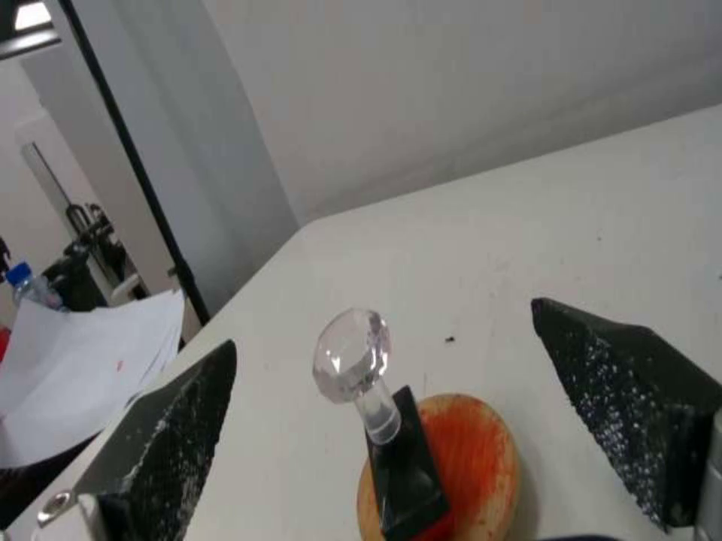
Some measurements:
distance camera pixel (374, 284)
[centimetres] No need to be exact. Spell it out.
Thirty-one centimetres.

Camera-to-pixel (141, 31) range, in centimetres? No need to be exact. Spell it out.
Fifty-eight centimetres.

Depth check: which is nearer the camera, pixel (461, 266) or pixel (112, 390)?
Pixel (461, 266).

Tell me the distance from the viewpoint to pixel (232, 499). [centimetres] No need to be exact. Spell it out.
Twenty centimetres.

Tell me the distance between the camera and pixel (626, 257). [centimetres] No need to be exact. Spell it out.
Nineteen centimetres.

What is the true 3D distance from pixel (506, 324) to pixel (626, 257), in centimetres? No need to be exact. Spell it out.
Seven centimetres.

What's the spatial distance between pixel (141, 31) and pixel (232, 499), in centimetres? No need to be exact. Spell it out.
Sixty-two centimetres.

Find the distance between pixel (506, 324) and the camera. [centimetres] No need to be exact. Spell it out.
Twenty centimetres.

